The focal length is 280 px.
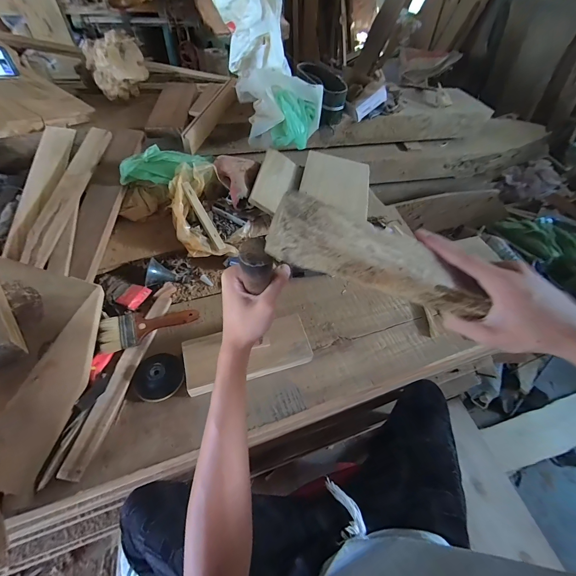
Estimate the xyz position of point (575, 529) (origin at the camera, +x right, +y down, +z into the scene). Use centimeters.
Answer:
(100.0, 84.1, 98.7)

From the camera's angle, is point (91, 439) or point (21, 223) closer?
point (91, 439)

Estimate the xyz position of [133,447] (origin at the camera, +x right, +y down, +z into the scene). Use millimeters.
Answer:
(-259, 268, 477)

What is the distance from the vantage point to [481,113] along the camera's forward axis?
3.817ft

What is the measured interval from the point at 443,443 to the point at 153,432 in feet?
1.945

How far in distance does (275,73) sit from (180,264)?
2.055 feet

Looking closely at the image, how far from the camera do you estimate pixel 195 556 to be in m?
0.288

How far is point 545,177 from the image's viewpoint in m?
1.839

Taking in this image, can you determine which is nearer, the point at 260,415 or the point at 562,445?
the point at 260,415

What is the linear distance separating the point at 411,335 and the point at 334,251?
0.490m

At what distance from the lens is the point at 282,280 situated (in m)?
0.321

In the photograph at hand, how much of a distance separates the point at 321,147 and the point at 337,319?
76.6 cm

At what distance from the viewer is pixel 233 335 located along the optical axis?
33.5 centimetres

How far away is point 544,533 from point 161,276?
4.772 ft

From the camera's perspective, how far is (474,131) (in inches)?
46.54

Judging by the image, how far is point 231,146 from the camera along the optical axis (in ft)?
3.293

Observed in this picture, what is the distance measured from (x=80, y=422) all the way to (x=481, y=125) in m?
1.598

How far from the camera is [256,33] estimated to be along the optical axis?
73.6 centimetres

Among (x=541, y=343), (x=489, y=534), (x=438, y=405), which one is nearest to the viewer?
(x=541, y=343)

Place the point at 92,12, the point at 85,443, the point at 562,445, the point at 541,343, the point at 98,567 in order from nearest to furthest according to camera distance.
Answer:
1. the point at 541,343
2. the point at 85,443
3. the point at 98,567
4. the point at 562,445
5. the point at 92,12

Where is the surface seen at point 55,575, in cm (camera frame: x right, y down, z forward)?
(-65.8, 81.5, 80.5)

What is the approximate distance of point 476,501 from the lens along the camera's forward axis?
3.191 feet

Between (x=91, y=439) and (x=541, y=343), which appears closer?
(x=541, y=343)
